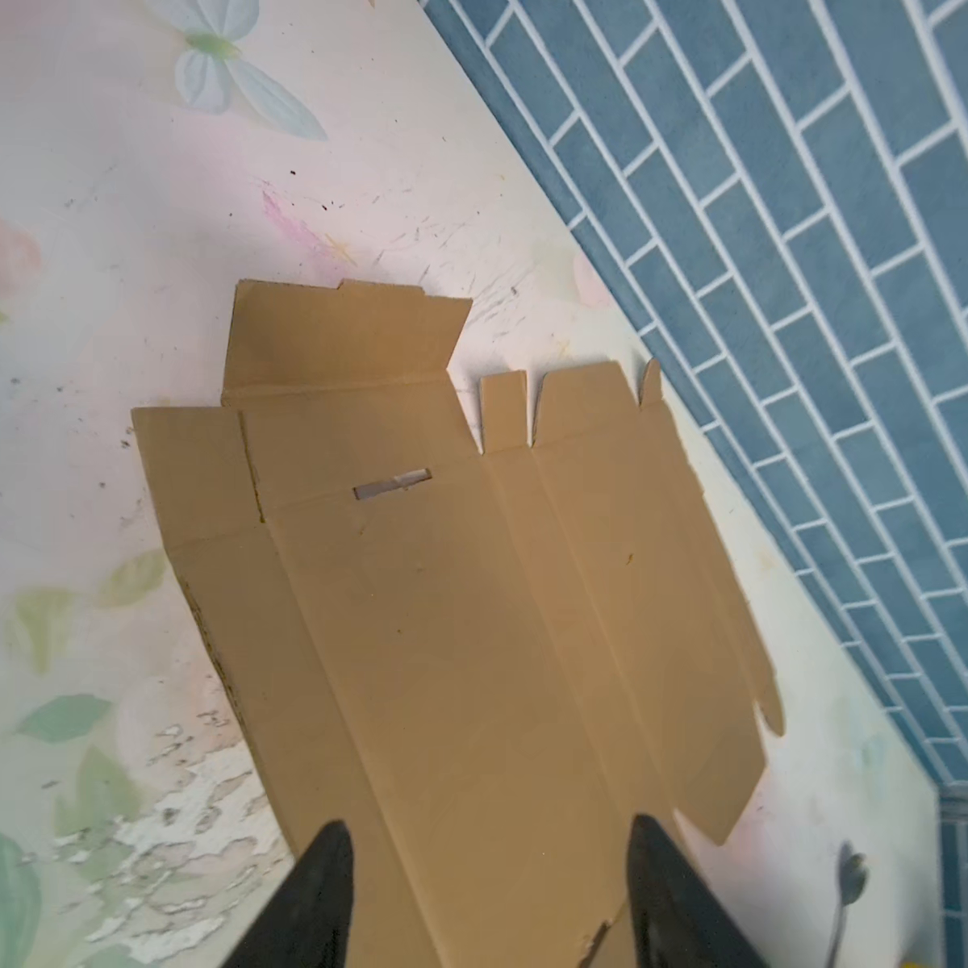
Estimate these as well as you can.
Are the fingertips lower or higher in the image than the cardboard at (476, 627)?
lower
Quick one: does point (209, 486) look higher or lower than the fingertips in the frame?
higher
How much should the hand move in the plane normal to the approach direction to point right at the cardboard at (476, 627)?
left 2 millimetres / down 110 millimetres
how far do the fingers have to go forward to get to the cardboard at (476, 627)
208 millimetres
